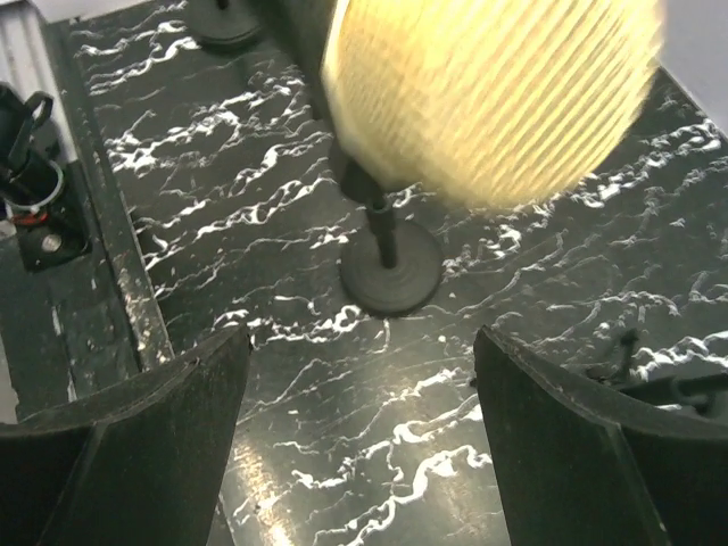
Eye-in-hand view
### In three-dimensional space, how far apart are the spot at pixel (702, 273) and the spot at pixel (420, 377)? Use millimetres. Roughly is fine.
339

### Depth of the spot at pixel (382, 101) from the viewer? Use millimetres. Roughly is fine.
63

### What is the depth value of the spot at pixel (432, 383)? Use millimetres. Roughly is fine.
445

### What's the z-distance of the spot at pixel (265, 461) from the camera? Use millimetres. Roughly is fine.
419

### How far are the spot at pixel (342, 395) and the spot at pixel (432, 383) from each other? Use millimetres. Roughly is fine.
90

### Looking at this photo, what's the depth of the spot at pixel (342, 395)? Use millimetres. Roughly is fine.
441

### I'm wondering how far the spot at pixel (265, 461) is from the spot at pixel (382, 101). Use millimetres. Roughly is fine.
418

